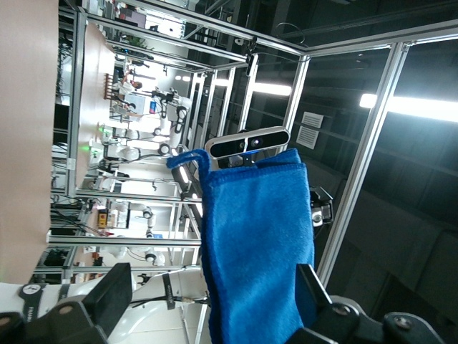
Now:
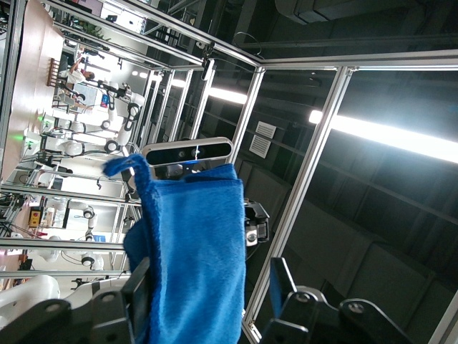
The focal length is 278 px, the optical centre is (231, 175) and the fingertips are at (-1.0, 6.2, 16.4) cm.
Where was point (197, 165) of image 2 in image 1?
[255, 155]
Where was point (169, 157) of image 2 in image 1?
[230, 149]
